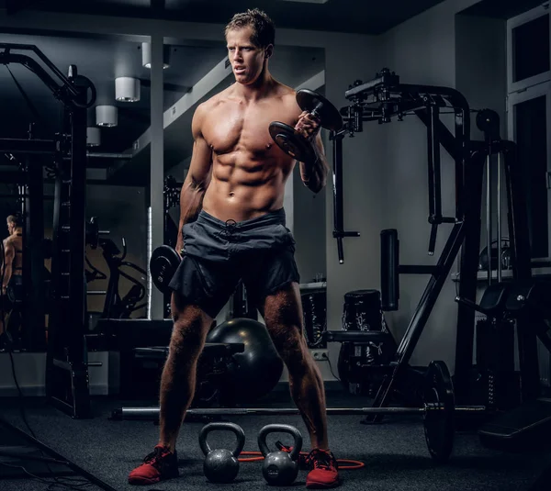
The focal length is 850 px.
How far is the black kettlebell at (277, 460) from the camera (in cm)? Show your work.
Edge pixels: (279, 423), (279, 486)
Actual size ~ 19.9 cm
Size in the image = 486 - 423 = 63 px
Depth = focal length * actual size / size in the image = 850 * 19.9 / 63 = 268.5 cm
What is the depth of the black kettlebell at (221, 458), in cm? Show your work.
Edge pixels: (221, 422), (221, 483)
Actual size ~ 19.8 cm
Size in the image = 483 - 422 = 61 px
Depth = focal length * actual size / size in the image = 850 * 19.8 / 61 = 275.9 cm
